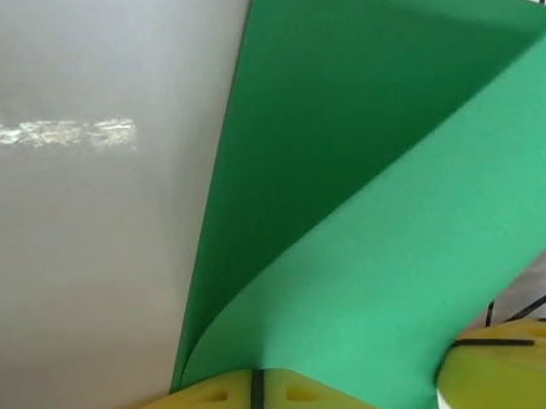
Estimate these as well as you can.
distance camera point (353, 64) About 9.5 centimeters.
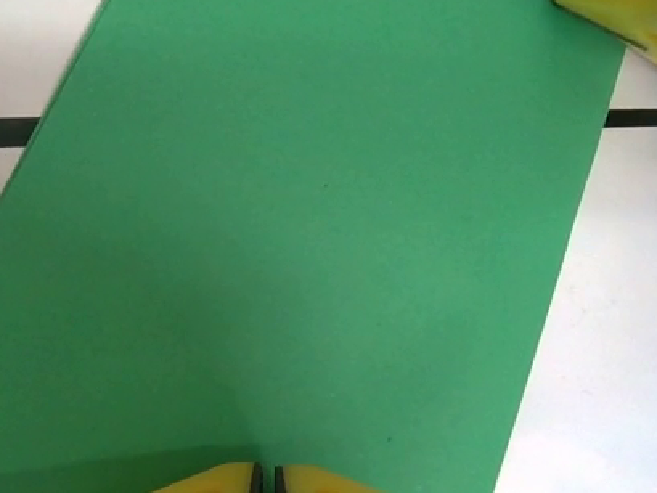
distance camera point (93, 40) About 8.8 centimeters.
